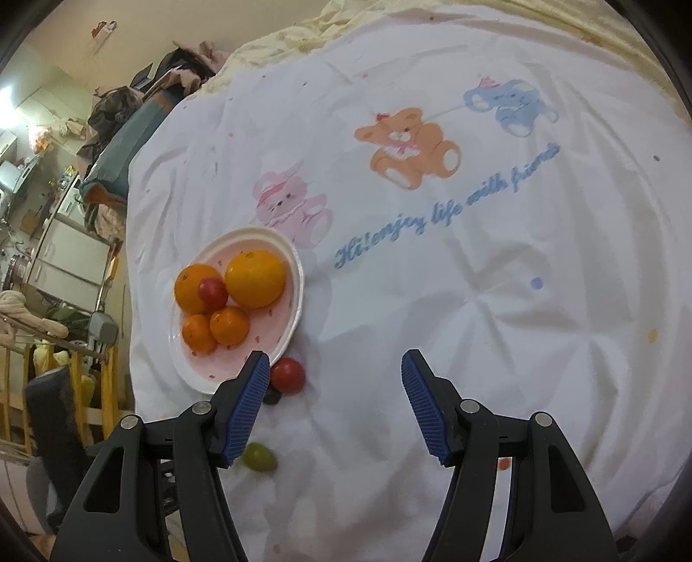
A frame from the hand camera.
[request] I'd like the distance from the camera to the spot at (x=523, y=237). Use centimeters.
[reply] Approx. 18 cm
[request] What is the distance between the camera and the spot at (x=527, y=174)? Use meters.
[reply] Approx. 0.19 m
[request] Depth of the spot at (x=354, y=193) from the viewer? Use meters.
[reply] Approx. 0.27 m
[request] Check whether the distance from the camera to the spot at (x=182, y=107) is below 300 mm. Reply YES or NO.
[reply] NO
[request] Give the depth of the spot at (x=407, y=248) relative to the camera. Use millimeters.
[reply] Approx. 217 mm
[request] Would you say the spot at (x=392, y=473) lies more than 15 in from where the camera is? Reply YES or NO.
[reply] NO
